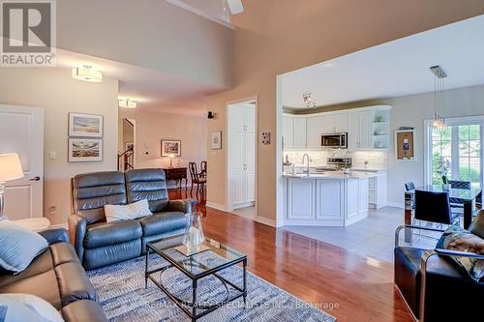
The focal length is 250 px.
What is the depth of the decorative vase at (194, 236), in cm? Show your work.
Opposite edges: (201, 213), (186, 254)
True size ≈ 41.2 cm
Size in pixels = √((201 − 186)² + (254 − 213)²) = 44 px
Distance = focal length × true size / size in pixels = 250 × 41.2 / 44 = 234.1 cm
